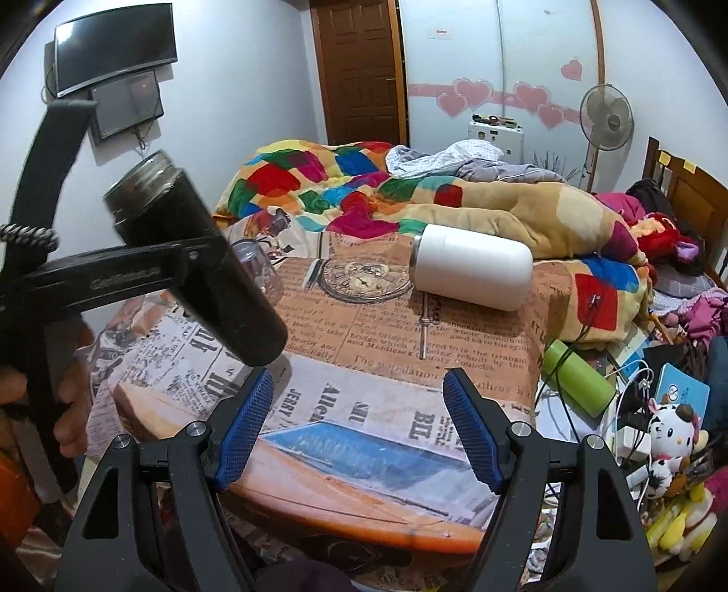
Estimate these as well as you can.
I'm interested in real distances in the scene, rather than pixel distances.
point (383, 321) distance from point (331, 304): 0.075m
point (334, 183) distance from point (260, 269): 0.679m
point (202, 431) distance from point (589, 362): 0.632m
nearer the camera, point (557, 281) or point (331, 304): point (331, 304)
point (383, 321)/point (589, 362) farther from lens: point (589, 362)
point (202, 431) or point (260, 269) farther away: point (260, 269)
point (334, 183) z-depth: 0.916m
